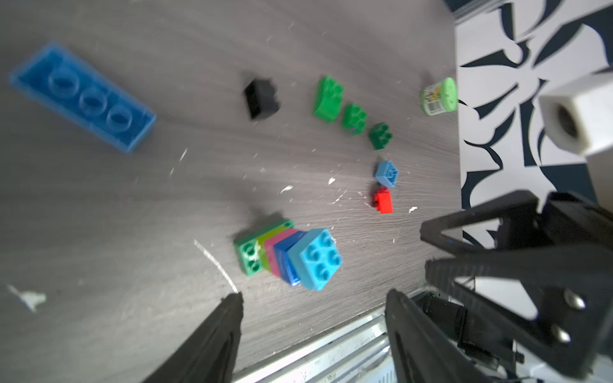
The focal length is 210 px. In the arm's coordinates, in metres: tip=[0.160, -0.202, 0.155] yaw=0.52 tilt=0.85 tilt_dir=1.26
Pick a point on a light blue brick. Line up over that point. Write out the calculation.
Light blue brick: at (386, 174)
Where the gripper would land: (214, 247)
Gap right in the picture ~ 0.261 m
Gap up in the picture ~ 0.081 m
Picture right, in the arm's axes = (cos(yaw), sin(yaw)) = (cos(0.52), sin(0.52)) = (0.868, 0.497)
Picture up, in the arm's axes = (-sin(yaw), cos(yaw)) = (-0.497, 0.868)
Move = gap right * picture right + gap up * picture up = 0.261 * (0.868, 0.497) + 0.081 * (-0.497, 0.868) = (0.186, 0.200) m
Target = tip + move = (0.160, -0.202) + (0.186, 0.200) = (0.346, -0.002) m
Distance to move = sqrt(0.186**2 + 0.200**2) = 0.273 m
Lined up to begin with (within 0.02 m)? 0.273 >= 0.02, so no
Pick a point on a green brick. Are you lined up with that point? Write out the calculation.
Green brick: at (329, 102)
Where the gripper would land: (214, 247)
Gap right in the picture ~ 0.134 m
Gap up in the picture ~ 0.163 m
Picture right, in the arm's axes = (cos(yaw), sin(yaw)) = (cos(0.52), sin(0.52)) = (0.868, 0.497)
Picture up, in the arm's axes = (-sin(yaw), cos(yaw)) = (-0.497, 0.868)
Move = gap right * picture right + gap up * picture up = 0.134 * (0.868, 0.497) + 0.163 * (-0.497, 0.868) = (0.035, 0.208) m
Target = tip + move = (0.160, -0.202) + (0.035, 0.208) = (0.195, 0.006) m
Distance to move = sqrt(0.035**2 + 0.208**2) = 0.211 m
Lined up (within 0.02 m)? 0.211 >= 0.02, so no
